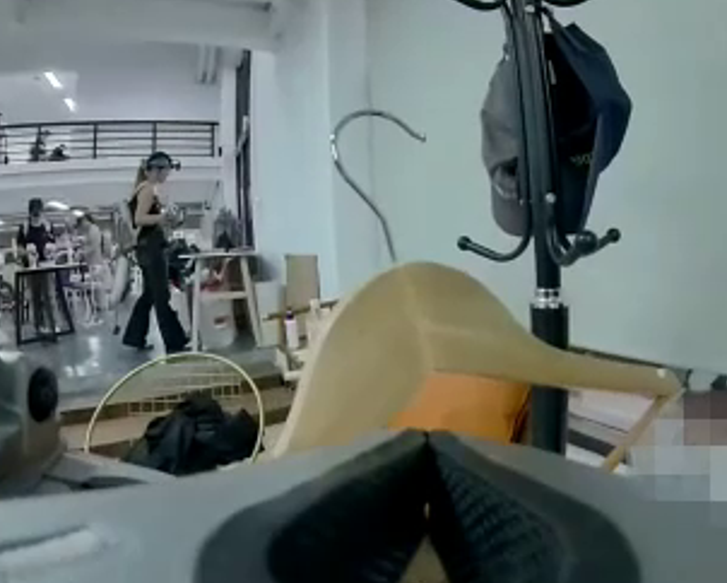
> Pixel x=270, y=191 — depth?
Roughly 2.906 m.
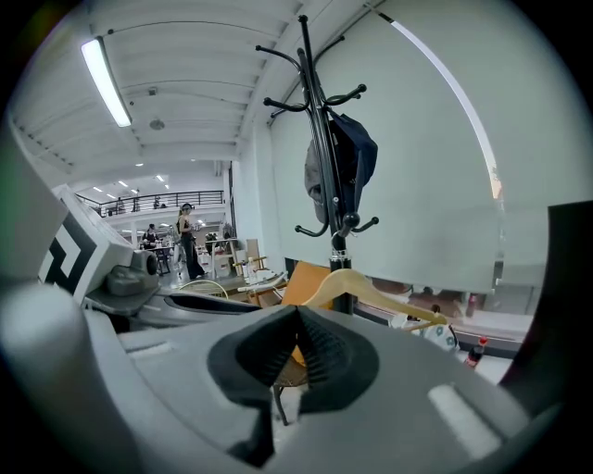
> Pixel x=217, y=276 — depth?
Roughly 2.542 m.
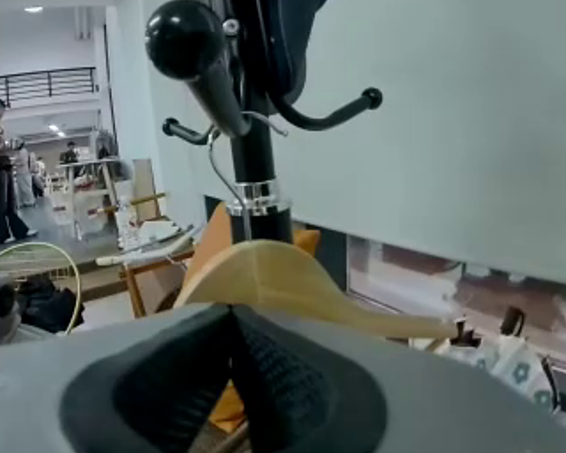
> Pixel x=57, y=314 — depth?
Roughly 0.685 m.
